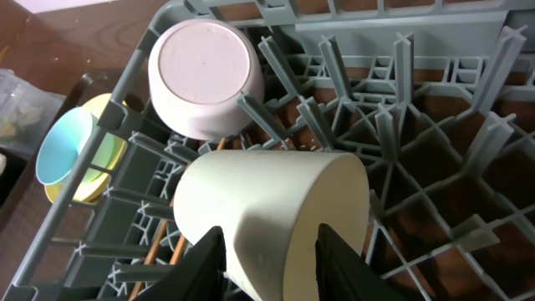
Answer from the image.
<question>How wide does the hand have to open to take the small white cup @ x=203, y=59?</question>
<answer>Roughly 10.2 cm</answer>
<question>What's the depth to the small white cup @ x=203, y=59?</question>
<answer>Roughly 24.1 cm</answer>
